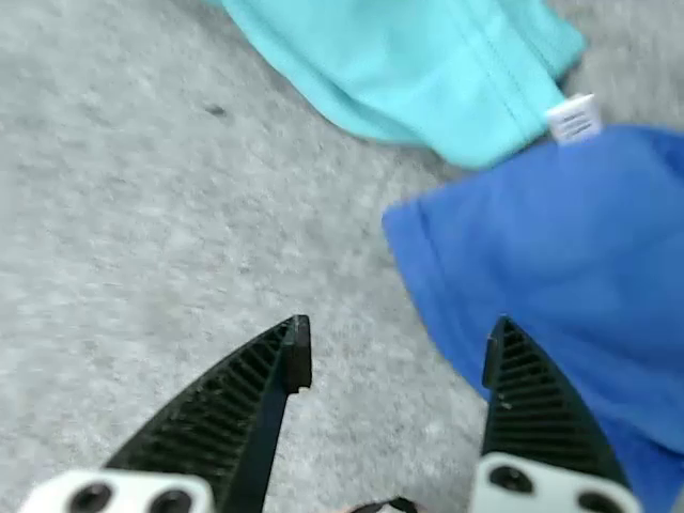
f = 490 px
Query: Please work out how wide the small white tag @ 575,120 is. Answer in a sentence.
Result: I'd say 1.8 cm.
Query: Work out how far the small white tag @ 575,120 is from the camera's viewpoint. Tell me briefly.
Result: 18.0 cm or so.
